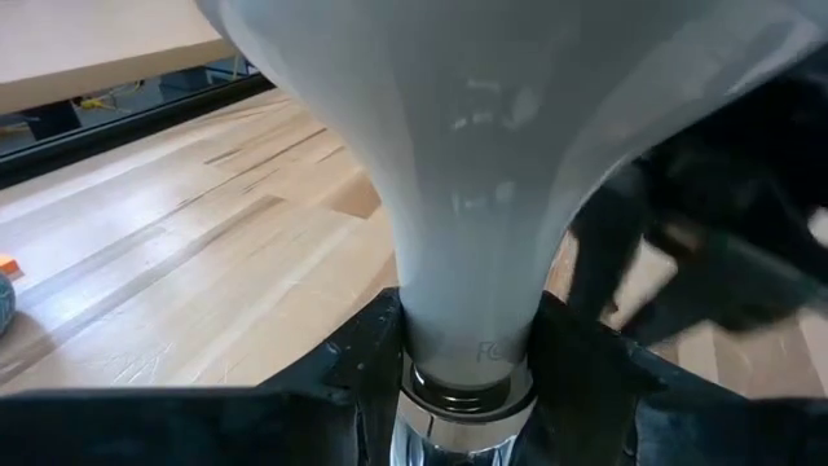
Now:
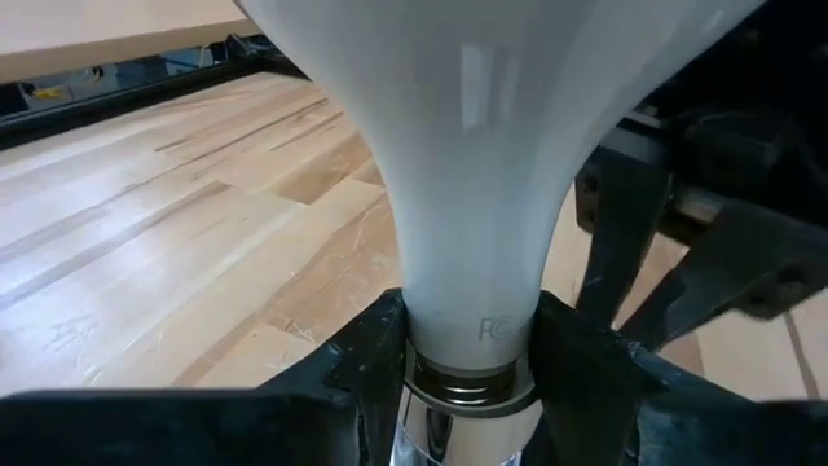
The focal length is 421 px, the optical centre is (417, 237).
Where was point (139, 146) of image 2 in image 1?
[188, 160]
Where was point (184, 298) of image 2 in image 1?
[248, 323]
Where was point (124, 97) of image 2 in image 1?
[168, 111]
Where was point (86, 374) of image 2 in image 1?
hidden
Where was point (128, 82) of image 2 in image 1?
[170, 91]
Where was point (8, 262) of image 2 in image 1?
[75, 284]
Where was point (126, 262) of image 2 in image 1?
[187, 283]
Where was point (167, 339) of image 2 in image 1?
[236, 369]
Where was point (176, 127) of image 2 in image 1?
[223, 138]
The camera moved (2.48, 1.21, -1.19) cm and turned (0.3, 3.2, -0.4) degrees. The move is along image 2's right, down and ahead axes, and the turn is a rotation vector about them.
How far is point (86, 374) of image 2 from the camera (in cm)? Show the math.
Match in image 1: hidden, so can't triangulate
Depth by eye ≈ 17.9 cm
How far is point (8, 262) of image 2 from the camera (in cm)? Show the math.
Match in image 1: (75, 284)
Lens distortion: small
With the camera's turn undone = (75, 284) rotated by (-0.3, -3.2, 0.4) degrees = (33, 286)
Disparity in x = 33 - 8 = 25 px
Pixels from centre = 33 - 417 = -384 px
Depth = (focal length * move right - pixels from centre * move ahead) / disparity = (421 * 2.48 - (-384) * (-1.19)) / 25 = (1044.08 - 456.96) / 25 = 587.12 / 25 = 23.5 cm
